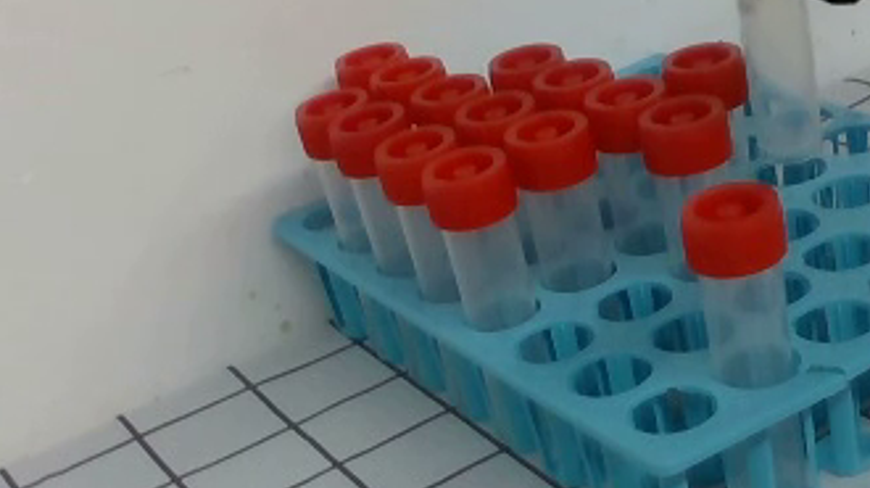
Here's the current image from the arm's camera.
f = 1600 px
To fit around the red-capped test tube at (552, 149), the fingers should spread 2.6cm.
